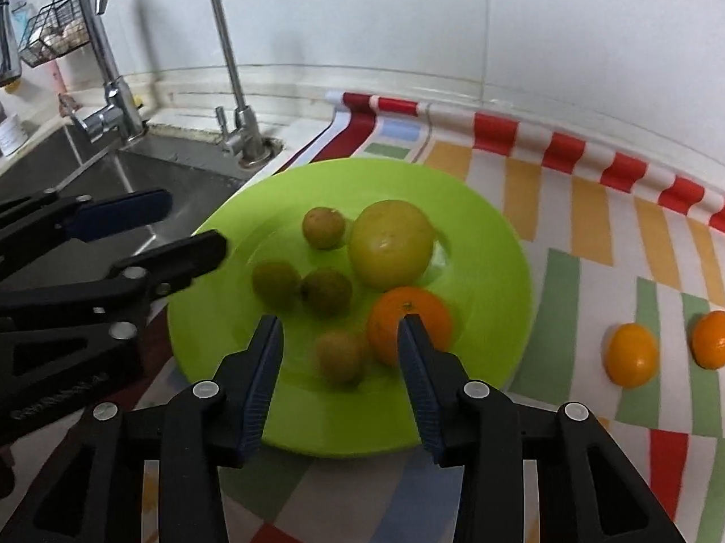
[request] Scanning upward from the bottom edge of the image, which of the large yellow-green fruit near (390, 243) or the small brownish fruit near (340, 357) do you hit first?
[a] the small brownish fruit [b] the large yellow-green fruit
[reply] a
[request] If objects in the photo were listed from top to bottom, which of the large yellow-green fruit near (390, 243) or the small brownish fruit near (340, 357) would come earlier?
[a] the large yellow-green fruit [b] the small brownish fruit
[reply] a
